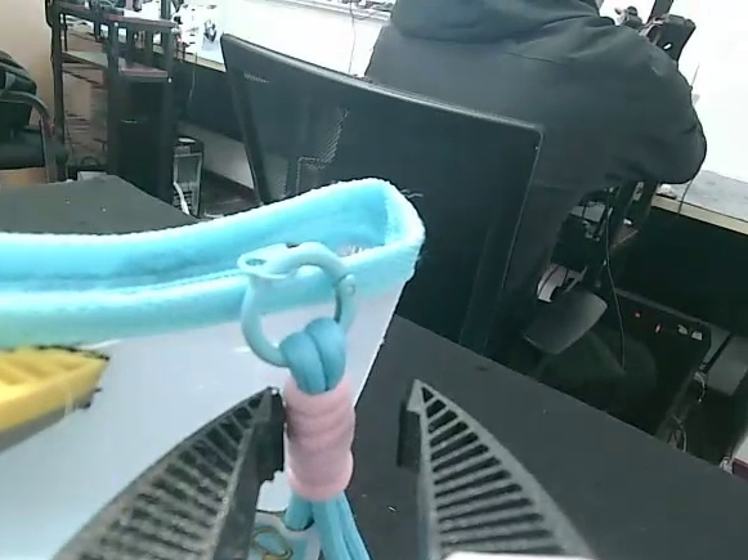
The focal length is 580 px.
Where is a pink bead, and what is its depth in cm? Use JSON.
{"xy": [318, 419], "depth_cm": 12.6}
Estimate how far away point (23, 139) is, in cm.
171.1
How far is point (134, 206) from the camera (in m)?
0.608
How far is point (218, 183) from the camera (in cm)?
223.6
